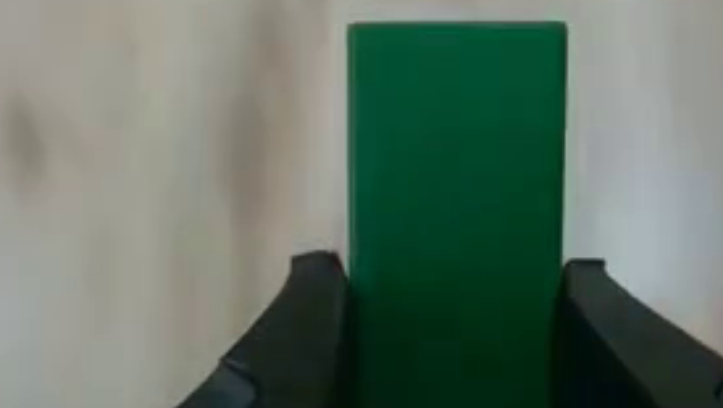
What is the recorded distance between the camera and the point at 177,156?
231 millimetres

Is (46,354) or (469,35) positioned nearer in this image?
(469,35)

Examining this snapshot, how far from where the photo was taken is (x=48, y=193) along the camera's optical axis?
0.235 meters

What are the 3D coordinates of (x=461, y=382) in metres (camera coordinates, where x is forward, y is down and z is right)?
(0.093, 0.019, 0.011)

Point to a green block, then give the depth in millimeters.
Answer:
(456,167), 91 millimeters

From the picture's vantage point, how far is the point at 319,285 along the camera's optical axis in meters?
0.097

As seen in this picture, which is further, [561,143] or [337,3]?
[337,3]

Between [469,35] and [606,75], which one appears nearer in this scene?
[469,35]

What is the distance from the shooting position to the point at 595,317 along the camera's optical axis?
3.41 inches

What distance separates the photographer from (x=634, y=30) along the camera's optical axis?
0.713ft

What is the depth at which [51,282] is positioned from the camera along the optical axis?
0.758ft

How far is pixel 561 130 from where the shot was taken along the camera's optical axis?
0.091m

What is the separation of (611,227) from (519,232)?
0.422 ft

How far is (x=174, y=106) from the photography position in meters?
0.233

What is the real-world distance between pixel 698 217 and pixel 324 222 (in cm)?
9.4

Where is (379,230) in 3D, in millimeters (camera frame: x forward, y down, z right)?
(92, 3, 2)

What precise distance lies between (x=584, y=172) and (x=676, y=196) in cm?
2.3

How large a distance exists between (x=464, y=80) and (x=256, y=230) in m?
0.141
